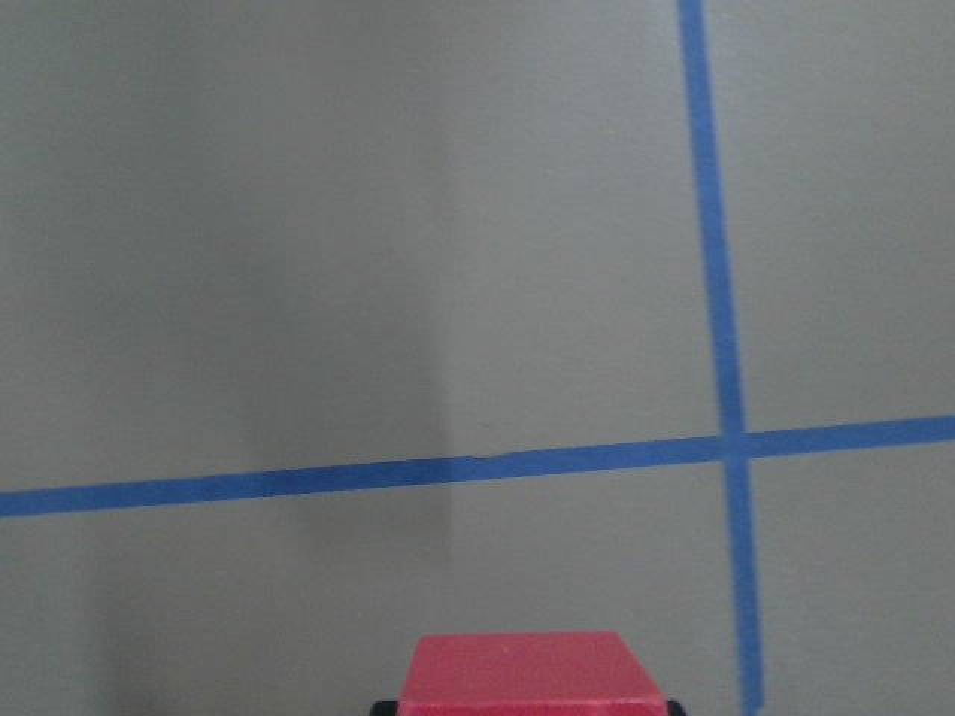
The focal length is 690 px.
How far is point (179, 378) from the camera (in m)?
0.272
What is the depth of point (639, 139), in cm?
26.9
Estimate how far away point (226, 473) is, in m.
0.270
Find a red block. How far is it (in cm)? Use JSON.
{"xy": [569, 671], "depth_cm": 15.3}
